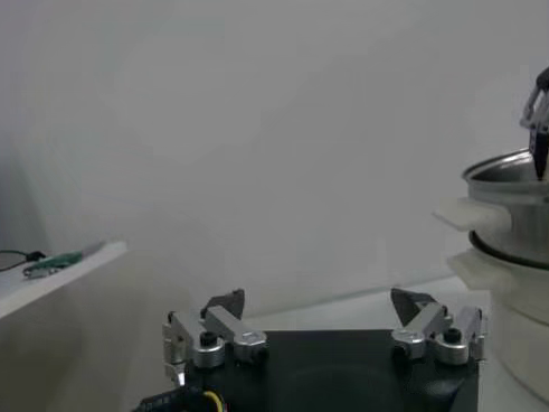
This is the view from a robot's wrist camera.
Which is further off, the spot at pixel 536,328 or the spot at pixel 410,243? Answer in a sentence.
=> Between the spot at pixel 536,328 and the spot at pixel 410,243, the object deeper in the scene is the spot at pixel 410,243.
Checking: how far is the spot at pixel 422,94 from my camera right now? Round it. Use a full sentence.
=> The camera's distance to the spot at pixel 422,94 comes out to 62 cm.
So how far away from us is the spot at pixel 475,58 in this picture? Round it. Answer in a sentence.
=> By my estimate, the spot at pixel 475,58 is 60 cm from the camera.
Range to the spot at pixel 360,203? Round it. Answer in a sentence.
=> The spot at pixel 360,203 appears at a camera distance of 67 cm.
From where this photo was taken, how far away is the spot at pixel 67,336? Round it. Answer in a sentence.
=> Relative to the camera, the spot at pixel 67,336 sits at a depth of 76 cm.
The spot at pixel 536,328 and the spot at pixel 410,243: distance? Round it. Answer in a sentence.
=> The spot at pixel 536,328 and the spot at pixel 410,243 sit about 35 cm from each other.
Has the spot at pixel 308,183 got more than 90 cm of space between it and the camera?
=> No.
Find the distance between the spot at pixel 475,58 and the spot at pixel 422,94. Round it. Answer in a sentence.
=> Measured in 3D, the distance from the spot at pixel 475,58 to the spot at pixel 422,94 is 11 cm.
